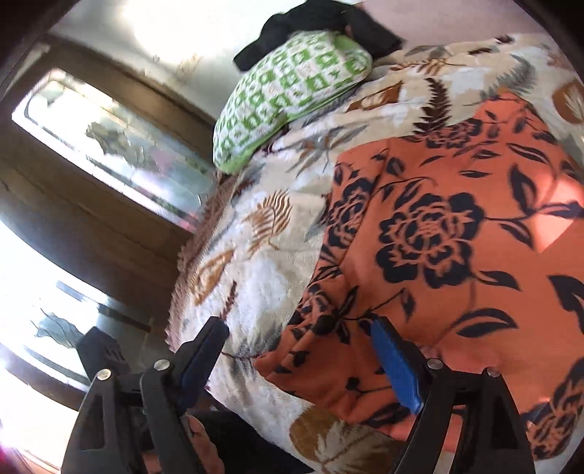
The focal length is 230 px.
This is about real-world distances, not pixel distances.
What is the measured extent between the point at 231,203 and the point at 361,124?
388 mm

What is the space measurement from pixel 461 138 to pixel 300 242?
224 millimetres

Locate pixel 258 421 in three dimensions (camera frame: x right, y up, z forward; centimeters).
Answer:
(-4.6, -19.9, 21.6)

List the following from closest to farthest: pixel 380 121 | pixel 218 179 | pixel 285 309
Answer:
pixel 285 309 < pixel 380 121 < pixel 218 179

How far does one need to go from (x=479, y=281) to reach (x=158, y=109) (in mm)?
1286

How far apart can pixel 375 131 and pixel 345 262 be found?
253 mm

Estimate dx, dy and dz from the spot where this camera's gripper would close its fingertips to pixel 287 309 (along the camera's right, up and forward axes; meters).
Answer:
(-0.012, -0.022, 0.120)

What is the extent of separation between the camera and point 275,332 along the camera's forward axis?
0.807 ft

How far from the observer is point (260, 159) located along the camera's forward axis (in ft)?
1.851

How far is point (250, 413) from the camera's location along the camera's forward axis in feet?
0.746

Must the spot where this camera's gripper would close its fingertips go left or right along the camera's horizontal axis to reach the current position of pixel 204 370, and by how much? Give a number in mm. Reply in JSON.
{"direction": "left", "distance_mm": 40}

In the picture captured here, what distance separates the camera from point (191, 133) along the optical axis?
0.921 metres

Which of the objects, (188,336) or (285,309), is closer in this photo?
(285,309)

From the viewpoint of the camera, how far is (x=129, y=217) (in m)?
0.744

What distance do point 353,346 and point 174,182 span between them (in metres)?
1.062

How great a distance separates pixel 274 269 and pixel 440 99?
360 millimetres

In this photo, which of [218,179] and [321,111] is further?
[218,179]

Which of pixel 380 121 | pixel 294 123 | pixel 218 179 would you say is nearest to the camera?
pixel 380 121

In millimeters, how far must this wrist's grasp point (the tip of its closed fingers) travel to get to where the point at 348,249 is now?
74

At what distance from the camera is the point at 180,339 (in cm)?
44.5

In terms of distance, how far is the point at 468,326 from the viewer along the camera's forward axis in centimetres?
8.9

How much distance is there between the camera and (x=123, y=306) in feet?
2.396

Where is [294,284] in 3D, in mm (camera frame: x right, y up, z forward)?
(-2, -32, 259)

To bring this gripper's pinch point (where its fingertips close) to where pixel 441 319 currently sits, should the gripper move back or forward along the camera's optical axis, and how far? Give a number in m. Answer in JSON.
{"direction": "back", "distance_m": 0.025}

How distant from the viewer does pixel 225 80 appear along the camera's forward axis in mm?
816

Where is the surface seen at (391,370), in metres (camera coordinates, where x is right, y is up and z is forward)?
(0.042, -0.050, 0.084)

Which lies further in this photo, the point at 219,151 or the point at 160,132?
the point at 160,132
